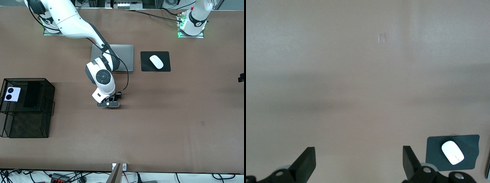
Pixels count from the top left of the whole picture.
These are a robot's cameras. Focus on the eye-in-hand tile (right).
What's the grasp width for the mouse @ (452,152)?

Roughly 57 mm.

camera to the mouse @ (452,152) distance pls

Roughly 555 mm.

